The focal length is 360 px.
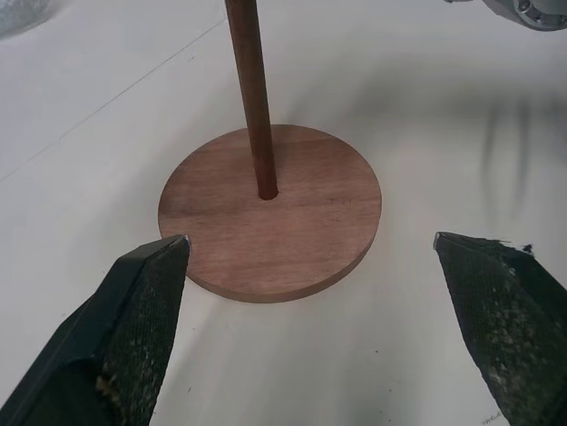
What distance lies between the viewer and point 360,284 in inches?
7.42

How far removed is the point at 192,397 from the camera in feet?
0.521

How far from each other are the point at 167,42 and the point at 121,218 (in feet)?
0.780

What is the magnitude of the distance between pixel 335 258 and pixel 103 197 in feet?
0.529

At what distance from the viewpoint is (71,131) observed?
11.49 inches

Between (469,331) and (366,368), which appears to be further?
(366,368)

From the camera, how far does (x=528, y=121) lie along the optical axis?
0.259 meters

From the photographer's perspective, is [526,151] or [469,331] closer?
[469,331]

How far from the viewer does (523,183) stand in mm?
225

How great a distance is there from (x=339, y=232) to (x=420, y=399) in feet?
0.288

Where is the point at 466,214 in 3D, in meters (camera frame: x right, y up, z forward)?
(0.109, -0.001, 0.212)

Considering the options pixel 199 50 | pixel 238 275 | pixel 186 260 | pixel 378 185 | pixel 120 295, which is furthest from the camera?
pixel 199 50

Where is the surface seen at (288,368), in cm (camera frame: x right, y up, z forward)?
(0.3, -7.2, 16.4)

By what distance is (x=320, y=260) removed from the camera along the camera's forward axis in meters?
0.189

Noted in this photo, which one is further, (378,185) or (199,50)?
(199,50)

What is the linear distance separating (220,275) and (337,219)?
72 mm

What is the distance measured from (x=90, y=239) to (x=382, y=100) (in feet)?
0.768

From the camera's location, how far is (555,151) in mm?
240

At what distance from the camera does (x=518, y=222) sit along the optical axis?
8.16 inches

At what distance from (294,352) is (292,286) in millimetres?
31

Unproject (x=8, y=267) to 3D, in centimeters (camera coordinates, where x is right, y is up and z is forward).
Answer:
(-16.5, -3.3, 21.2)

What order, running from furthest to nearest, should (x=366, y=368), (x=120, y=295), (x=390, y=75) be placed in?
1. (x=390, y=75)
2. (x=366, y=368)
3. (x=120, y=295)

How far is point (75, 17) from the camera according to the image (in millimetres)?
431
